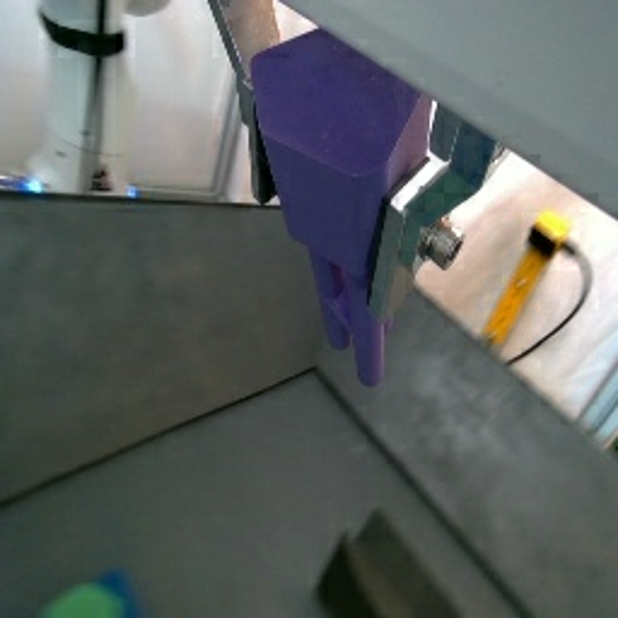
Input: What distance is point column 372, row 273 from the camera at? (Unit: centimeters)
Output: 13.3 cm
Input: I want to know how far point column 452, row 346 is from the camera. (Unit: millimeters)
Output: 618 mm
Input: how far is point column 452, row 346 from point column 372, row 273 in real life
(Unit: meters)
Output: 0.535 m
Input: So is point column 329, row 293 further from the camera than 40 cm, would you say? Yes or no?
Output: no
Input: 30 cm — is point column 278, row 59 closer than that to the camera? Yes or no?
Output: yes
